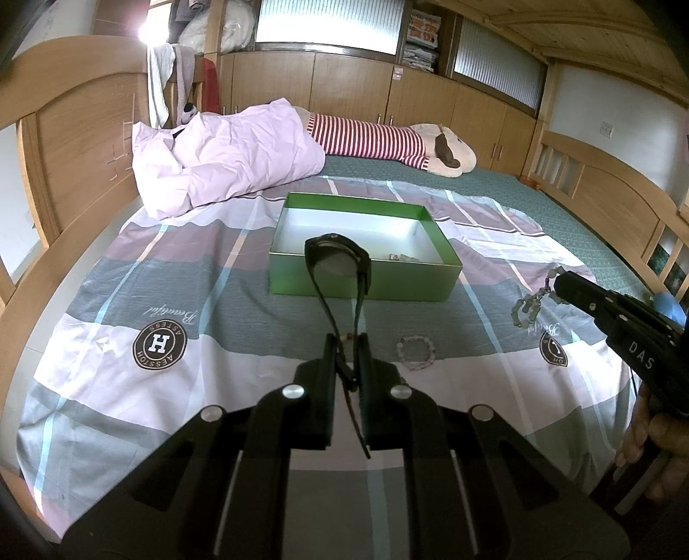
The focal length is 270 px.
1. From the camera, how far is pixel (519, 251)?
590 millimeters.
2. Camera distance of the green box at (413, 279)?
369 millimeters.
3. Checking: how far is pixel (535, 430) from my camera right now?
229 millimeters.
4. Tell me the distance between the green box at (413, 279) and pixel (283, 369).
214 millimeters.
